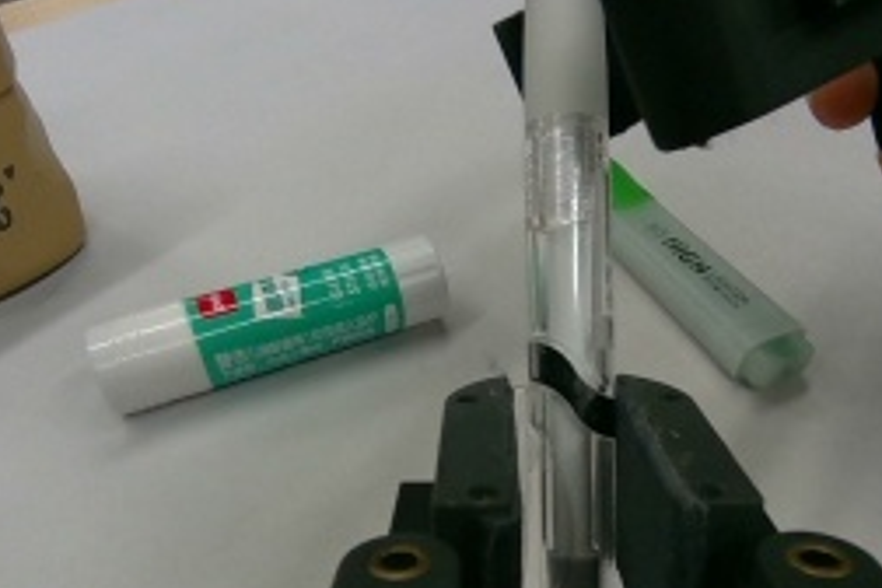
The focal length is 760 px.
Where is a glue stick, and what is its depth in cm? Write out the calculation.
Location: (204, 344)
Endpoints: (98, 374), (443, 270)
Apparent size = √((443 - 98)² + (374 - 270)²) = 360 px
Actual size ≈ 9.5 cm
Depth = focal length × actual size / apparent size = 760 × 9.5 / 360 = 20.1 cm
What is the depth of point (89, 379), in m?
0.219
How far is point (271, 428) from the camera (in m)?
0.208
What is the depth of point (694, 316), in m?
0.227
